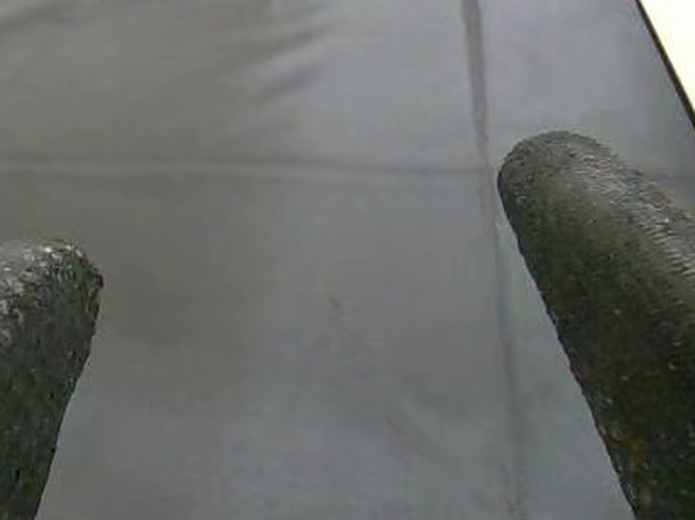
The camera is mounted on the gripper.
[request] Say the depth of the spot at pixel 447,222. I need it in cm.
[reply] 27.0
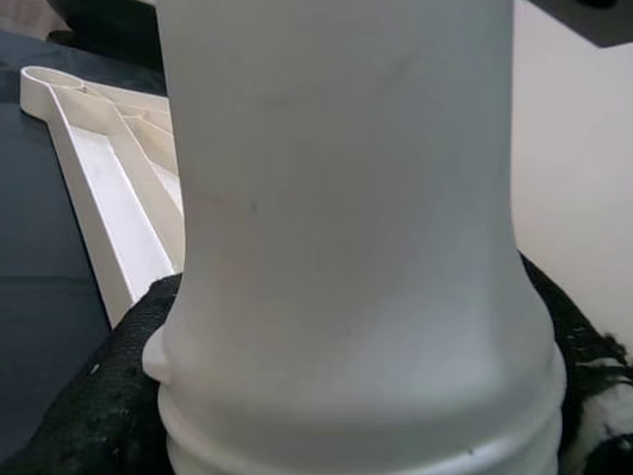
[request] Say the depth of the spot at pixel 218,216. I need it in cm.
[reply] 6.0
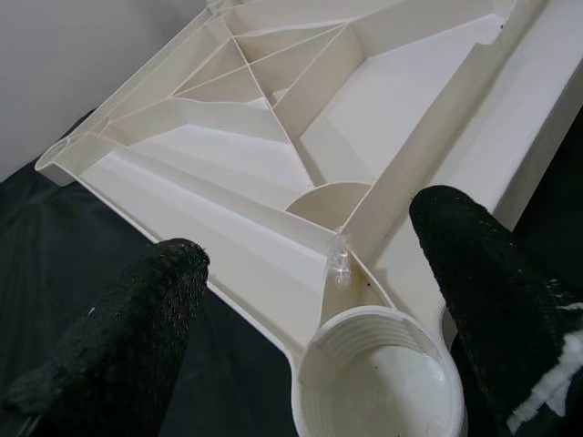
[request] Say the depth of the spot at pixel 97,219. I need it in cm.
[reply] 33.2
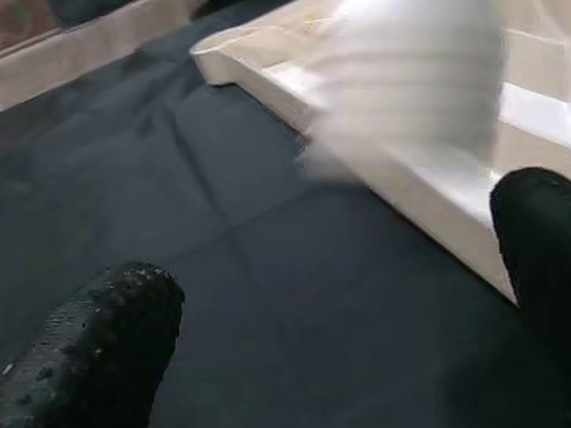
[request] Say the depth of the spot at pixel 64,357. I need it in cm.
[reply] 6.8
